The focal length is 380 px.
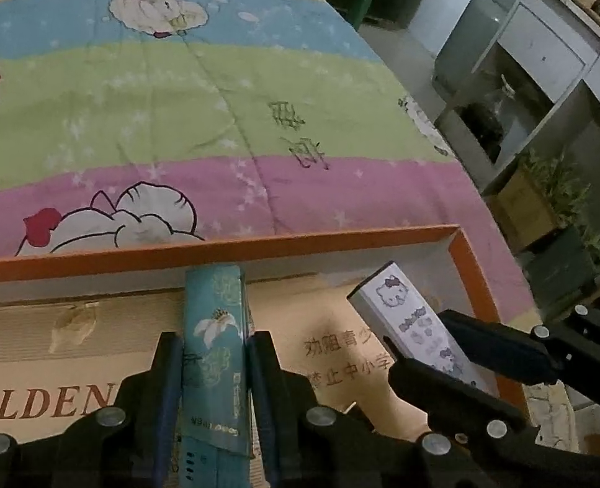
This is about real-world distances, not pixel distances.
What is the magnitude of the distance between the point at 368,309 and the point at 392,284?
0.01 meters

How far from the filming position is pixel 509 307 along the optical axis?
0.756ft

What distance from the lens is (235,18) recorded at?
297mm

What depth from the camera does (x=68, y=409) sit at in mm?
109

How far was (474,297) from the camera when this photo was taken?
0.603ft

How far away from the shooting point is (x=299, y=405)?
86 mm

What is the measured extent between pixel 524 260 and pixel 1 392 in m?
1.37

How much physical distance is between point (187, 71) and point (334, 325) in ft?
0.62

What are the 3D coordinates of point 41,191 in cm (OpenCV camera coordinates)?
(-12.1, -2.6, 14.9)

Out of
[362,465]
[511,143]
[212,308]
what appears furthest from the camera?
[511,143]

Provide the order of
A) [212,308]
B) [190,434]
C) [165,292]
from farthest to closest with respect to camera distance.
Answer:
[165,292] > [212,308] > [190,434]

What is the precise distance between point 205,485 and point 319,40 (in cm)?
35.1

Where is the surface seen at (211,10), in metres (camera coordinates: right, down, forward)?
(-0.069, -0.212, 0.293)

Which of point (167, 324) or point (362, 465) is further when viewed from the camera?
point (167, 324)

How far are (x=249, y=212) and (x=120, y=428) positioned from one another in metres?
0.13

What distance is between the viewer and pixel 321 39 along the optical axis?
0.33 metres

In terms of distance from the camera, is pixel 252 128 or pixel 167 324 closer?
pixel 167 324

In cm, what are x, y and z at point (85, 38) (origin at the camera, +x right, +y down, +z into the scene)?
(-15.0, -15.6, 22.0)

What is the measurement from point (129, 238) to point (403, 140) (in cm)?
21.1

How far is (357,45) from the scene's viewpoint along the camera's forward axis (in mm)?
347

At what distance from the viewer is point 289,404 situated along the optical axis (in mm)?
86

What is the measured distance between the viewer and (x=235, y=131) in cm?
21.5

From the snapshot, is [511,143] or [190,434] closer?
[190,434]
